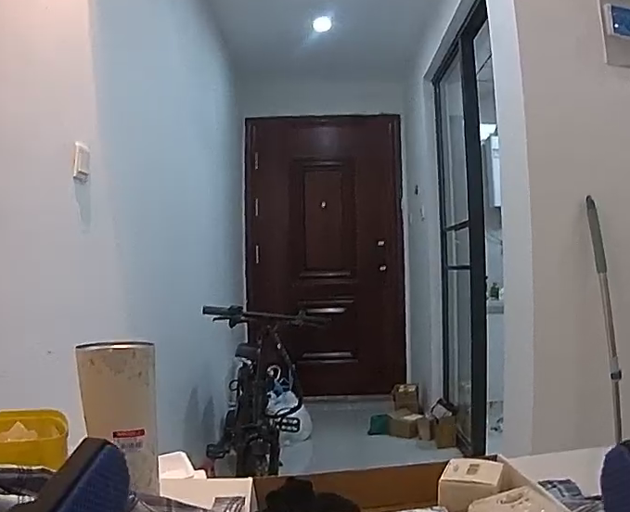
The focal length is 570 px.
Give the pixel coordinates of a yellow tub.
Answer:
(21, 436)

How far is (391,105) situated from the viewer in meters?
4.342

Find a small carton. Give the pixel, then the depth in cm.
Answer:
(471, 478), 44.5 cm

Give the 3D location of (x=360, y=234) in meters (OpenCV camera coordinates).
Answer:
(0.346, -0.167, 4.359)

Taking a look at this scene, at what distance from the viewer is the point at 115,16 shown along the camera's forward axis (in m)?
1.596

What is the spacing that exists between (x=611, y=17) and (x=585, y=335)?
3.551ft

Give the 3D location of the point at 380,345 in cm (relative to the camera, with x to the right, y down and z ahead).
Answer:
(50.0, 68.4, 431.1)

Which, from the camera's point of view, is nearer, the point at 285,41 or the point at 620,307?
the point at 620,307

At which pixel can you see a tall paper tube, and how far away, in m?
[117, 403], 0.509 m

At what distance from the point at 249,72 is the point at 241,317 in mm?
2494

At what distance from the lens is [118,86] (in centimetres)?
167.1

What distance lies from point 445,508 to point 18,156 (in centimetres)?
107.9

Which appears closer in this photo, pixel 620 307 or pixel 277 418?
pixel 620 307

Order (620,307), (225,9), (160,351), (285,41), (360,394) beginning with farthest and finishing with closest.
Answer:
(360,394), (285,41), (225,9), (160,351), (620,307)

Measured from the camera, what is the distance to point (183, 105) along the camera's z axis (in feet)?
8.264

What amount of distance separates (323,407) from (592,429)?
2.698 metres

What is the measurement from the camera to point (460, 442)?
2.859 m

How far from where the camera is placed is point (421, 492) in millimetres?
494

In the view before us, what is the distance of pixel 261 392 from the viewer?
2.580m

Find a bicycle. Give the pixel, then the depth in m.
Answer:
[265,385], 2.604 m

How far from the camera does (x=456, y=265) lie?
302.6 centimetres
